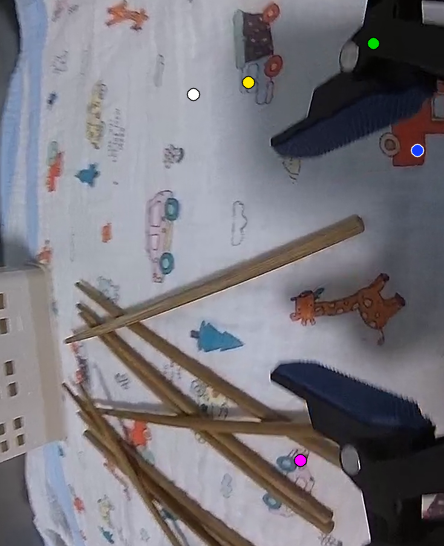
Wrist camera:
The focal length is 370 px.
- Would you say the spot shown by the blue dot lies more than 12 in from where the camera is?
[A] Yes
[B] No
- B
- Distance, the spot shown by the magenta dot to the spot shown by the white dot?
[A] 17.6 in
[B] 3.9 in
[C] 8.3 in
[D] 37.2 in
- C
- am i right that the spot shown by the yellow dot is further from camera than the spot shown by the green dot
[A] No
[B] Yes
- B
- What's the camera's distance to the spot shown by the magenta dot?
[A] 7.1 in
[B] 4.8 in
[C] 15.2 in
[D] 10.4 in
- A
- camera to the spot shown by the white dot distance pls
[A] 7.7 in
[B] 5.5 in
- A
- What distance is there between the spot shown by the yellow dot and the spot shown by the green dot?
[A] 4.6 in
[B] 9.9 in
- A
